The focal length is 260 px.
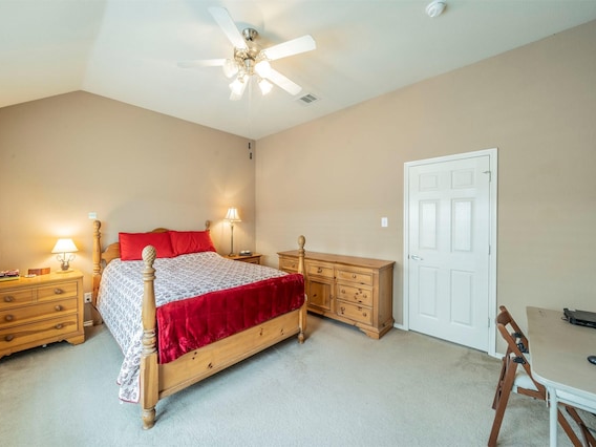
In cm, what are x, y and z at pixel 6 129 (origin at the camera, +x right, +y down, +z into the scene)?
(-312, -101, 295)

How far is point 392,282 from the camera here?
126 inches

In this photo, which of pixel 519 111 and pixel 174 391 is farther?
pixel 519 111

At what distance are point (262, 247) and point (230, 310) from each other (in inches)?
113

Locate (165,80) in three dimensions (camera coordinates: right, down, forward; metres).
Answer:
(-1.49, -1.62, 2.99)

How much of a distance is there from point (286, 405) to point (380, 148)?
9.62 ft

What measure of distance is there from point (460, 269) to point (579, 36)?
2220 mm

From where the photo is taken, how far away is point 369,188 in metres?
3.39

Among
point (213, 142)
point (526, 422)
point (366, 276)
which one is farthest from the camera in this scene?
point (213, 142)

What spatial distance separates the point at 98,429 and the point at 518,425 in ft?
9.10

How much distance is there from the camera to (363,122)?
3419 mm

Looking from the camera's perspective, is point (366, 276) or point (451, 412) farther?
point (366, 276)

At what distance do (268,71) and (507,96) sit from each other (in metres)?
2.25

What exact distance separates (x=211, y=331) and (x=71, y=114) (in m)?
3.25

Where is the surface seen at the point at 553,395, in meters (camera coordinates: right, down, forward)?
(1.17, 0.78, 1.10)

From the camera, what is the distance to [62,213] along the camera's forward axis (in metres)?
3.23

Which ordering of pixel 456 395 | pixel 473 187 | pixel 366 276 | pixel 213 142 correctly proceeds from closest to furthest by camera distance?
pixel 456 395
pixel 473 187
pixel 366 276
pixel 213 142

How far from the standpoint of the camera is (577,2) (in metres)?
1.78

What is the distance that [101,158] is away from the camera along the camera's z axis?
3.50 m

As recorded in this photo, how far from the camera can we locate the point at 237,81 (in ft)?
7.57

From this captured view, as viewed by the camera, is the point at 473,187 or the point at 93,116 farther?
the point at 93,116

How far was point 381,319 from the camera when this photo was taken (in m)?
2.97

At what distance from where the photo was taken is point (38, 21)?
189 centimetres
